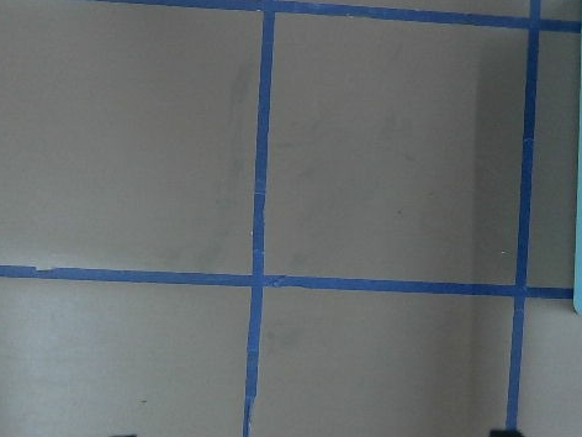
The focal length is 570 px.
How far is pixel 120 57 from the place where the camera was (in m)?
0.490

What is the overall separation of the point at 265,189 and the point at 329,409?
203 millimetres

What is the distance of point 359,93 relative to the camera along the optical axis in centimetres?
50.9

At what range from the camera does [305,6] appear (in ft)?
1.656

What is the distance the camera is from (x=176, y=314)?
495mm

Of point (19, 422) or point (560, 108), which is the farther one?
point (560, 108)

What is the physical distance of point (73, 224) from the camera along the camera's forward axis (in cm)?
48.6

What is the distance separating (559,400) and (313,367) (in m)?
0.227

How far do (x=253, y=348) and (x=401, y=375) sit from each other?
0.135 m

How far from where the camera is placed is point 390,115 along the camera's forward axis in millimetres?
511

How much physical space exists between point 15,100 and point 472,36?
40.0cm

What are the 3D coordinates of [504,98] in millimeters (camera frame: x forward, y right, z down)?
(521, 190, -107)

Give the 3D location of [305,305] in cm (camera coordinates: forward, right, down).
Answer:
(50.5, 1.2, 7.7)

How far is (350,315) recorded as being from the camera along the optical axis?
0.509 meters

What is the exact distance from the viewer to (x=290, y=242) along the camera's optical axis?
503 millimetres

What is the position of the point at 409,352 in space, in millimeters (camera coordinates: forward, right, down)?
(513, 106, 120)

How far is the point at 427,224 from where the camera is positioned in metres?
0.515

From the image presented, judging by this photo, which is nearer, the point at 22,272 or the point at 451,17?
the point at 22,272

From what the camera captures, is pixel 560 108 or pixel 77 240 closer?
pixel 77 240

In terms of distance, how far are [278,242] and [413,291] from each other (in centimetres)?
12.9

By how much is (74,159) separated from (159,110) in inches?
3.31
